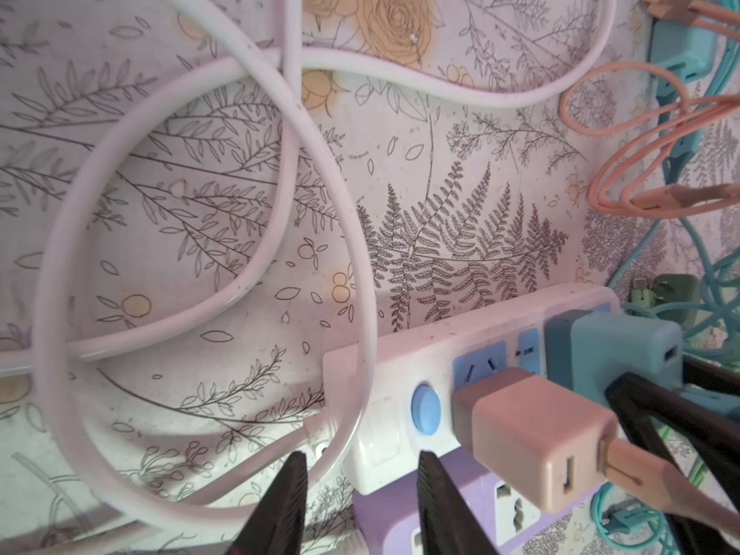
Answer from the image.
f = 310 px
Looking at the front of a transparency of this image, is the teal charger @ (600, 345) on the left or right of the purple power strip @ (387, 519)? right
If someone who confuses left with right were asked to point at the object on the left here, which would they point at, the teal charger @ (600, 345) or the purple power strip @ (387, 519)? the teal charger
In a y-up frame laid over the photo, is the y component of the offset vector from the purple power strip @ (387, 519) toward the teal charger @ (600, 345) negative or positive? positive
